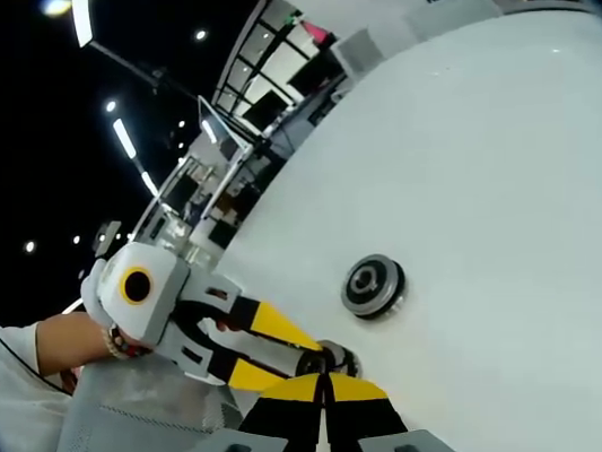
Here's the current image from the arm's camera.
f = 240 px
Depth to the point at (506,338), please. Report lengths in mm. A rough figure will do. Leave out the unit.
71

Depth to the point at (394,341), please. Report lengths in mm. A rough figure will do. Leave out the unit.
120

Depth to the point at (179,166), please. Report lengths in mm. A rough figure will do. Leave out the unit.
4677

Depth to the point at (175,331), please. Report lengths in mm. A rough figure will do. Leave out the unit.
142

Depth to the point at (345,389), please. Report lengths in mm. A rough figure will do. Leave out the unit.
74

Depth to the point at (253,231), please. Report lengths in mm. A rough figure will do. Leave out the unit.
510

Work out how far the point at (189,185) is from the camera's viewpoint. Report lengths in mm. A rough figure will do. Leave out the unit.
3339

